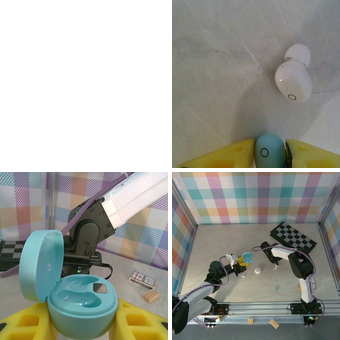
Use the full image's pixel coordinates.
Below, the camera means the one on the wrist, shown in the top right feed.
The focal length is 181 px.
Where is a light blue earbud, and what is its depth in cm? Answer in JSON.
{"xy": [269, 156], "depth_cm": 8.2}
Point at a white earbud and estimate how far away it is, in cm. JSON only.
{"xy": [292, 78], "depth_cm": 7.9}
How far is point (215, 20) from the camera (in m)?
0.068
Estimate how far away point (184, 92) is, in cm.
6.9
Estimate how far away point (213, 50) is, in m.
0.071
